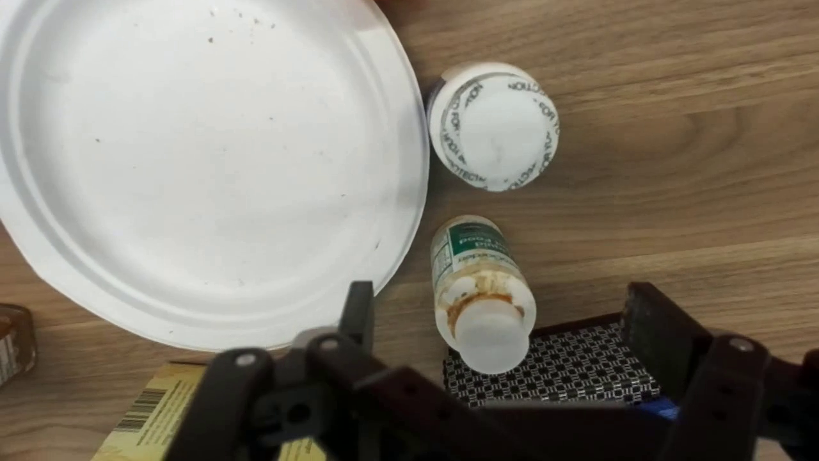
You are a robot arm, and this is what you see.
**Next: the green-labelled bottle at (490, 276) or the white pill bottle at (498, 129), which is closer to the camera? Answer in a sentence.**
The green-labelled bottle at (490, 276) and the white pill bottle at (498, 129) differ in depth, and the closer of them is the white pill bottle.

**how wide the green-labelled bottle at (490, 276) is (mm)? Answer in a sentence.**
The green-labelled bottle at (490, 276) is approximately 40 mm in width.

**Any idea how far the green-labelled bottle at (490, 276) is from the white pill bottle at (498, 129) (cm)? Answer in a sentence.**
The segment joining the green-labelled bottle at (490, 276) and the white pill bottle at (498, 129) has a length of 6.1 cm.

